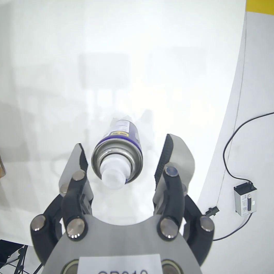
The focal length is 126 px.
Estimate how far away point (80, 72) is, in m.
0.164
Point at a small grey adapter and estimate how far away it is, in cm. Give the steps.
Location: (245, 197)
Edges: (234, 200), (256, 198)
Size in the image = √((256 - 234)² + (200 - 198)²) = 22 px
Physical size ≈ 14.1 cm
Depth = focal length × physical size / size in the image = 126 × 14.1 / 22 = 80.8 cm
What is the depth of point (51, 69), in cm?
16.4
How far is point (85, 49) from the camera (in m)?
0.155
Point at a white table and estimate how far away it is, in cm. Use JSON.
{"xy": [43, 64], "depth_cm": 16.2}
